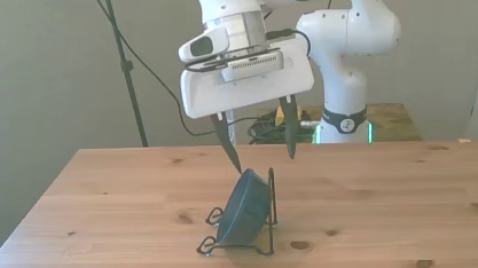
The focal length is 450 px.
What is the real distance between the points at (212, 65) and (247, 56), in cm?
5.6
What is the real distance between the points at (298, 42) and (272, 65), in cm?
5.8
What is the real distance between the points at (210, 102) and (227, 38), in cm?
9.2
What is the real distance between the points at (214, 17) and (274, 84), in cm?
12.6
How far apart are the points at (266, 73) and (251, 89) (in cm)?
3.2
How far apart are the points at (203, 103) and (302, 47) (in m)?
0.169
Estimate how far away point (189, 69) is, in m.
0.619
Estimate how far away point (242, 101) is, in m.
0.656
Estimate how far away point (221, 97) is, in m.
0.647
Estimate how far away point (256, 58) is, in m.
0.641
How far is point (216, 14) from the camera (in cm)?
60.8
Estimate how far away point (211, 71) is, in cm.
63.4
